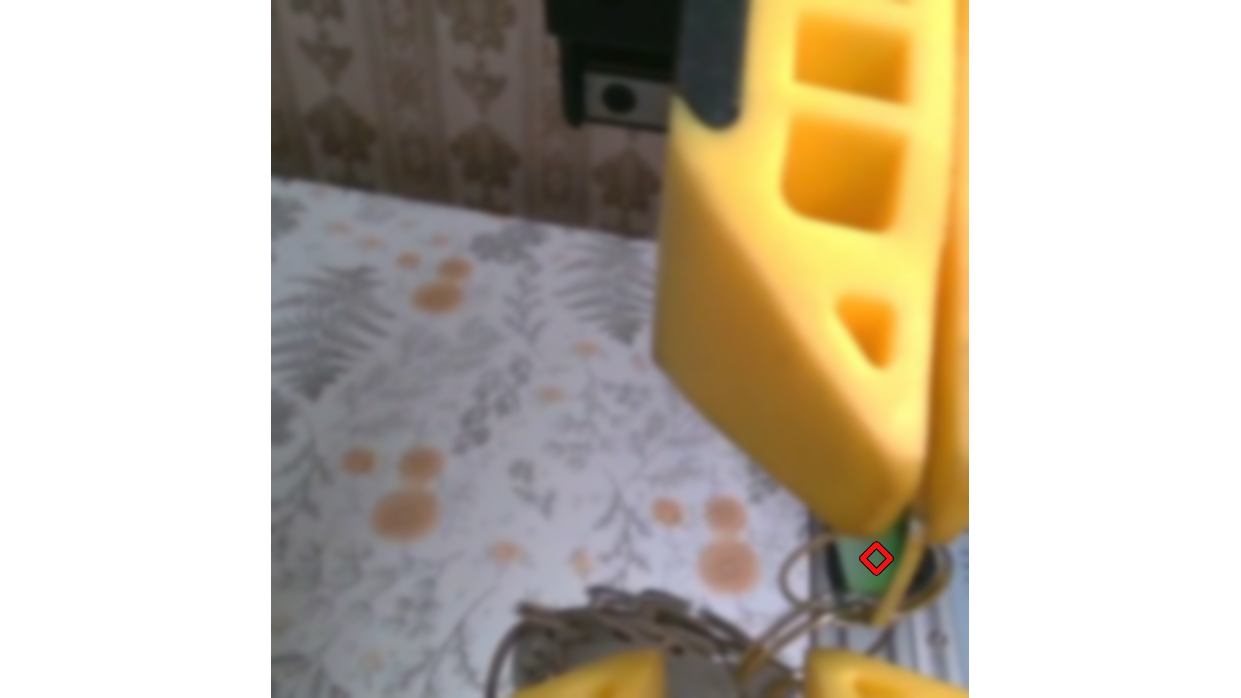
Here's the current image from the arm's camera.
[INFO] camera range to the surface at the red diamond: 8 centimeters
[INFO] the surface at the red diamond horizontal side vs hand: right
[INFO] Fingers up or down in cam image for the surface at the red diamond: up
